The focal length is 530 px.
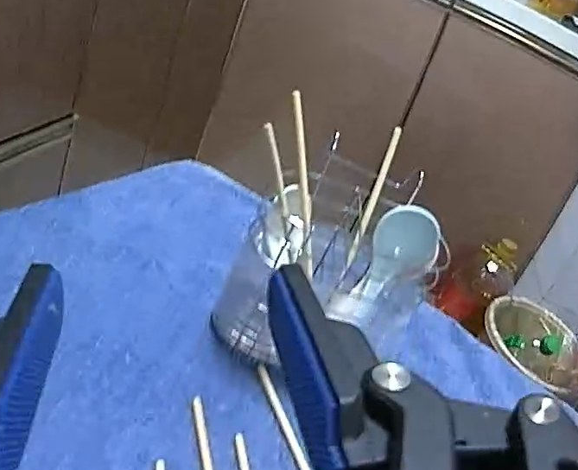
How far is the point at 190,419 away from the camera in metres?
0.347

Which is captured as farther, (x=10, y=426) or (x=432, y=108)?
(x=432, y=108)

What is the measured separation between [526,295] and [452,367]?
2.522ft

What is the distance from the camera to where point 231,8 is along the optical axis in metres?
1.076

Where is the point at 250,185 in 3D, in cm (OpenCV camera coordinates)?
(-9.7, -12.7, 135.5)

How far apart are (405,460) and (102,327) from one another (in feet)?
1.130

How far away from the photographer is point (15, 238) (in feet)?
1.323

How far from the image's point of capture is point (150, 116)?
0.965m

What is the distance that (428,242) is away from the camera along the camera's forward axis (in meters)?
0.385

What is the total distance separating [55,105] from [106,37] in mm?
126

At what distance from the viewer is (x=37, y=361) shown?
0.093 m

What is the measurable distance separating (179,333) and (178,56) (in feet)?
2.260

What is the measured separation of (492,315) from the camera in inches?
38.48

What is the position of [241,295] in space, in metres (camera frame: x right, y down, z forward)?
(-0.034, 0.045, 0.393)

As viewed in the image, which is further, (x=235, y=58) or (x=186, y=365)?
(x=235, y=58)

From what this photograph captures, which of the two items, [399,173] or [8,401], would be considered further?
[399,173]

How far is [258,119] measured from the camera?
1264 mm

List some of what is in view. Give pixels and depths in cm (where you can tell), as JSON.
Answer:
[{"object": "blue cloth", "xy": [105, 290], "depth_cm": 40.7}, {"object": "wire insert", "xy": [304, 290]}]
